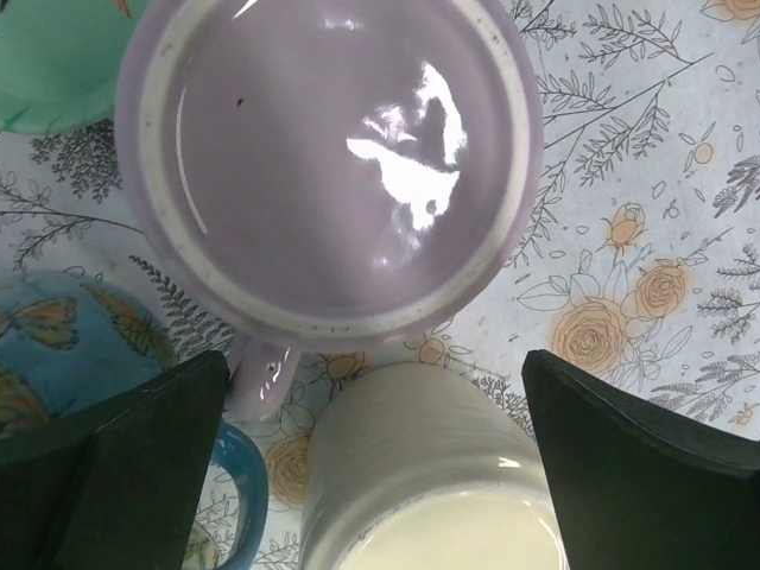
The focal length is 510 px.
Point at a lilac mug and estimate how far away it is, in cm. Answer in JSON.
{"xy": [329, 119], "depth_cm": 11.9}
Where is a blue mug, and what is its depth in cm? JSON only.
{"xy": [45, 343], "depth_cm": 14.0}
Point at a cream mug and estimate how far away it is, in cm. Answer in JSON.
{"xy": [430, 499], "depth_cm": 14.8}
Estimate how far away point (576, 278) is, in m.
0.23
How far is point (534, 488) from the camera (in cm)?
15.4
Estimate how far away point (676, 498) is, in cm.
7.4
